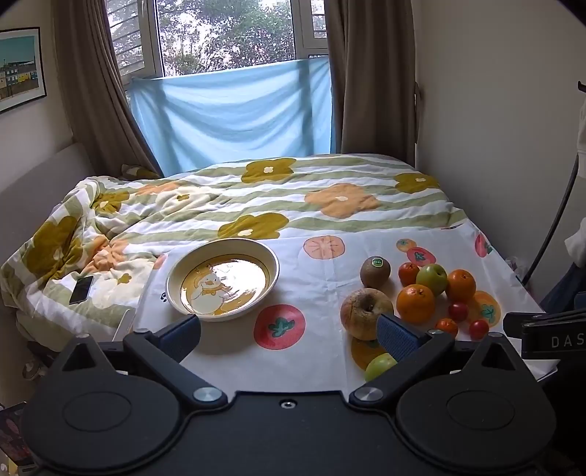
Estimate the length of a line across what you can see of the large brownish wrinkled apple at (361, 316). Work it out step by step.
True size ~ 6.8 cm
Endpoints: (349, 333), (380, 291)
Apparent size = sqrt((380 - 349)**2 + (333 - 291)**2) = 52 px
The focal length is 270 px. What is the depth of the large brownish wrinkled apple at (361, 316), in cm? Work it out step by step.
Depth = focal length * true size / apparent size = 270 * 6.8 / 52 = 35.3 cm
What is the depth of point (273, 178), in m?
1.253
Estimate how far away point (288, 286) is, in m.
0.454
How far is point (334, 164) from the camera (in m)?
1.286
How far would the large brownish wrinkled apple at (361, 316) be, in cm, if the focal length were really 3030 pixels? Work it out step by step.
Depth = focal length * true size / apparent size = 3030 * 6.8 / 52 = 396.2 cm
